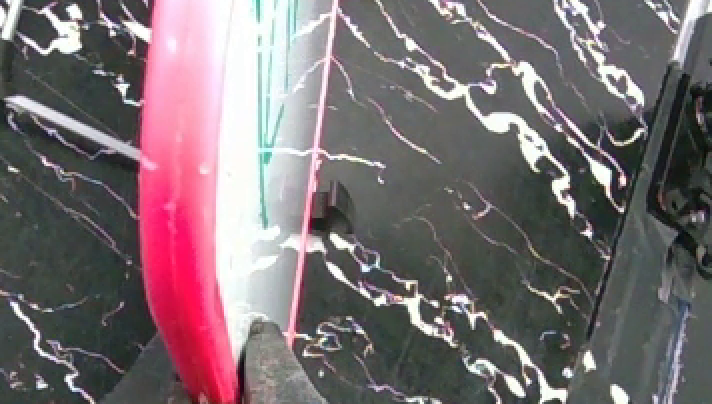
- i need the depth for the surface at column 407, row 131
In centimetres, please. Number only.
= 46.1
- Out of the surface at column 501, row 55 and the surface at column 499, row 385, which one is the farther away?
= surface at column 501, row 55
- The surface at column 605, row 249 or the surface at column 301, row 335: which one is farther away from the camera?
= surface at column 605, row 249
